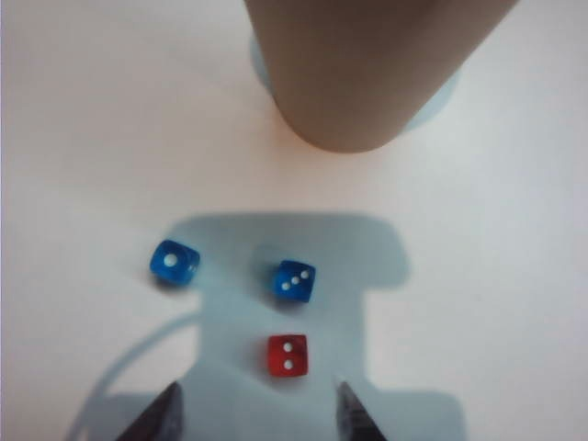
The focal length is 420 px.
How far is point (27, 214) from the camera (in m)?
0.145
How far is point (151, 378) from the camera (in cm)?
13.3
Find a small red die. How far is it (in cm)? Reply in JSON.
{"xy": [287, 349], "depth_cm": 12.6}
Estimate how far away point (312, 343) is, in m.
0.136
